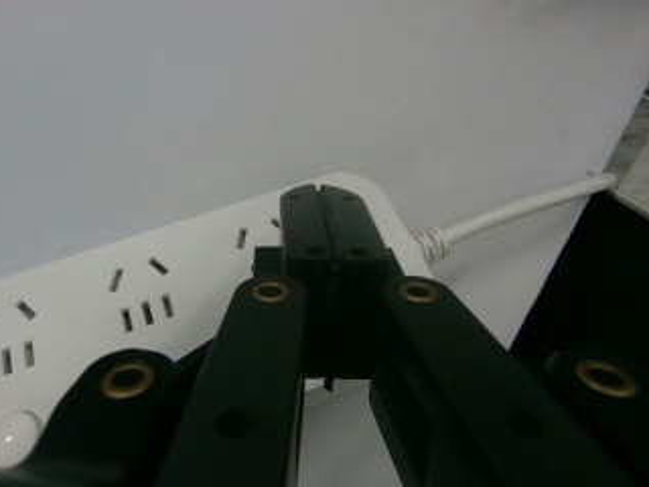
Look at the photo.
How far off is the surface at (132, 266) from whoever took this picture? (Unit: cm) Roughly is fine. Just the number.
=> 14
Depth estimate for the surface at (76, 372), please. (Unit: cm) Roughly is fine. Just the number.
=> 12
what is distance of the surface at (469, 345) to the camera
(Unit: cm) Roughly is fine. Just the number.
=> 7
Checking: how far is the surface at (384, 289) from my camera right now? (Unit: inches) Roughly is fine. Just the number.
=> 3
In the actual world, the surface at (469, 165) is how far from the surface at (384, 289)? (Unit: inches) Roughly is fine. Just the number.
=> 6
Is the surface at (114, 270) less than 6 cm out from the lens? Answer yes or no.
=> No
